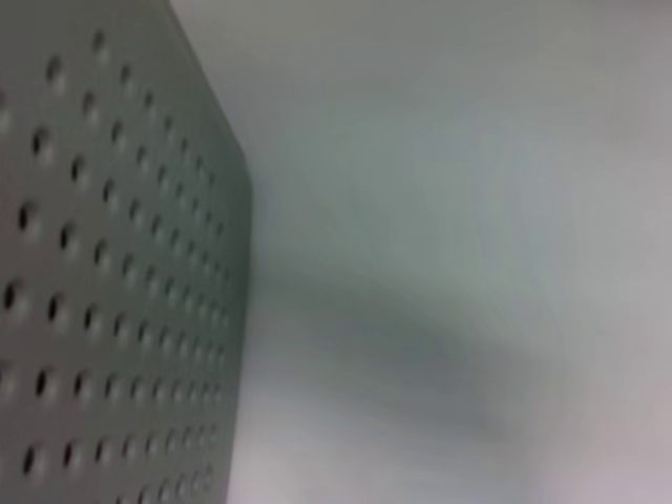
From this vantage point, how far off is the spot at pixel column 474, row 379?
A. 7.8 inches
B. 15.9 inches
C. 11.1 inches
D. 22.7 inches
A

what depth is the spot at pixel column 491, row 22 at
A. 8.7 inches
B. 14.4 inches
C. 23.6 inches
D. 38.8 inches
A

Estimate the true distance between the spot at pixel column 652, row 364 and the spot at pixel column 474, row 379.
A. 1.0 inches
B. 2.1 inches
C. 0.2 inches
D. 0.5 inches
B

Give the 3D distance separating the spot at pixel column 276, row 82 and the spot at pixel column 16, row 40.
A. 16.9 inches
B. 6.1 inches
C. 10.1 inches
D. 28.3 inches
B

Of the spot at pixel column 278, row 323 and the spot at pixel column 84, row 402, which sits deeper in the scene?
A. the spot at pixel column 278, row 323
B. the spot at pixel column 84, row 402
A

